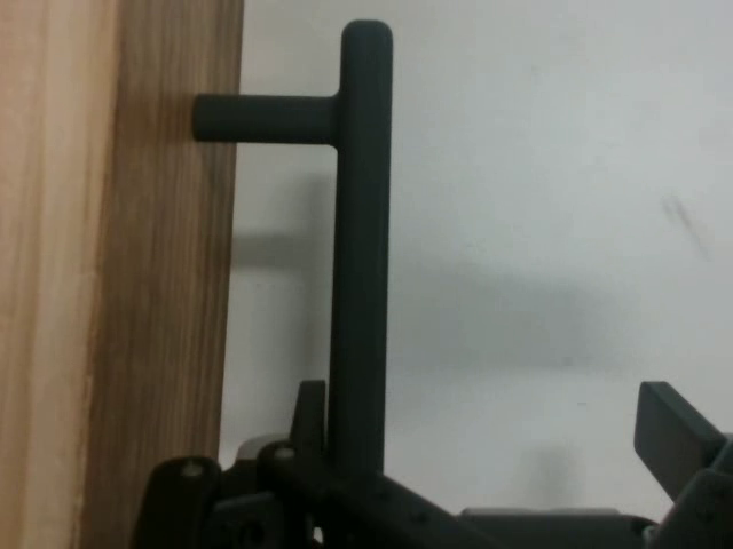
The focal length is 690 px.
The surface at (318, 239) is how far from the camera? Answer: 10.2 inches
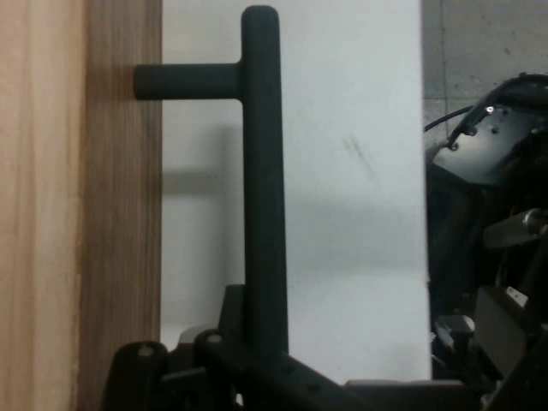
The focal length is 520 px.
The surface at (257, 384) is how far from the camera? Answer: 4.3 inches
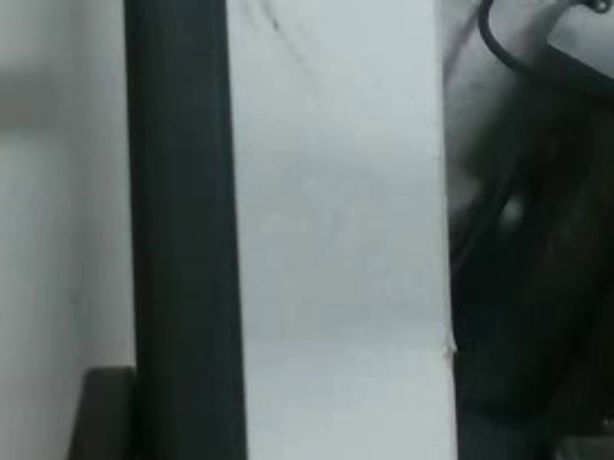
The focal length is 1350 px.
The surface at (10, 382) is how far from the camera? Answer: 10.1 inches
